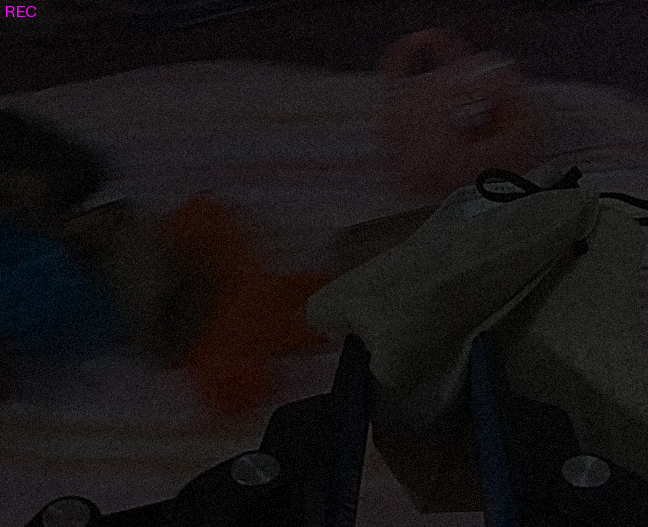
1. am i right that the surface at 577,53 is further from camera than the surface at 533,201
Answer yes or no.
Yes.
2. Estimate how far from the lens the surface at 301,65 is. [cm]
Roughly 87.2 cm.
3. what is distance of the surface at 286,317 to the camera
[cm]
Roughly 25.4 cm.
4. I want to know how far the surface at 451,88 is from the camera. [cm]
Roughly 32.3 cm.
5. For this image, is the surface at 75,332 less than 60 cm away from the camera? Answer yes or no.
Yes.
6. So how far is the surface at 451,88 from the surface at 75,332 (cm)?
Roughly 22.8 cm.
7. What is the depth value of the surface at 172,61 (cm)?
Roughly 87.6 cm.
